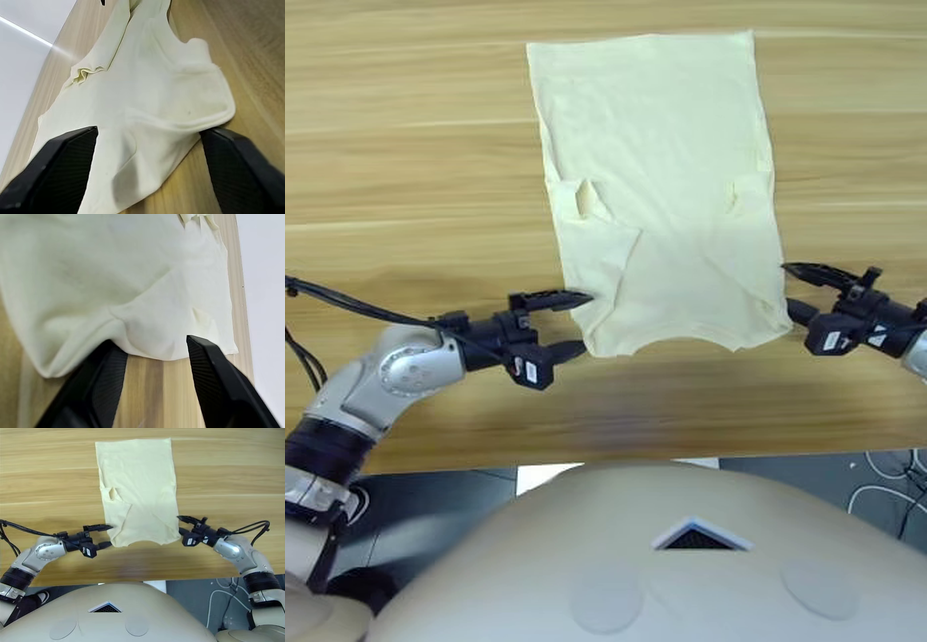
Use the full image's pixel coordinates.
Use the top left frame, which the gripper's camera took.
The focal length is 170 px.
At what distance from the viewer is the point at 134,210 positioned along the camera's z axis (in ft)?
0.448

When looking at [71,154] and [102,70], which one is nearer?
[71,154]

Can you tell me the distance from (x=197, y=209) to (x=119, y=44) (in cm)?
24.1

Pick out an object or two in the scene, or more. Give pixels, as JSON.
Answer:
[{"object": "shared t-shirt", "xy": [147, 93]}]

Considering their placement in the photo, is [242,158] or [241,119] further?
[241,119]

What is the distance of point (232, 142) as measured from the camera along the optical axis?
66mm

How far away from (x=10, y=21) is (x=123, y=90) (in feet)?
3.142

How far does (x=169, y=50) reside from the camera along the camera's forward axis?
16.4cm

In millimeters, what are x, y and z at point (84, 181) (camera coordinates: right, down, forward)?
(-28, 36, 83)

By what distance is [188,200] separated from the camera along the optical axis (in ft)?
0.356

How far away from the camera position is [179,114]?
0.371 feet

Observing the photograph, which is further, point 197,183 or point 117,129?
point 117,129

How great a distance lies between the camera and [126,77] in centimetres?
20.8

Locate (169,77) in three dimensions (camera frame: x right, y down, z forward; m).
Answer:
(0.023, -0.025, 0.143)

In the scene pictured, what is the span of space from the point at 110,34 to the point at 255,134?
255 mm

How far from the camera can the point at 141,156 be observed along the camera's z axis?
0.125m

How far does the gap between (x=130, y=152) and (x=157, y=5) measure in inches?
7.55

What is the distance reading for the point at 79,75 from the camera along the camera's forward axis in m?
0.305
